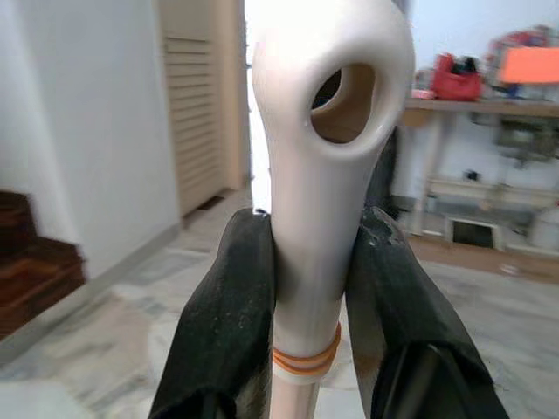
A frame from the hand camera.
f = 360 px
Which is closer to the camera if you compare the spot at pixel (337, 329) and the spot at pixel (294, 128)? The spot at pixel (294, 128)
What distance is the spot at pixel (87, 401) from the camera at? 37.4 inches
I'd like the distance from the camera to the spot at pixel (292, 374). 4.3 inches
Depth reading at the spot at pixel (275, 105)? 2.5 inches
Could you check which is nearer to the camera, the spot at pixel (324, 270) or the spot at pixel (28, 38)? The spot at pixel (324, 270)
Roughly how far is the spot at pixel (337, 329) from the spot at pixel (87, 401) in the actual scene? 43.8 inches
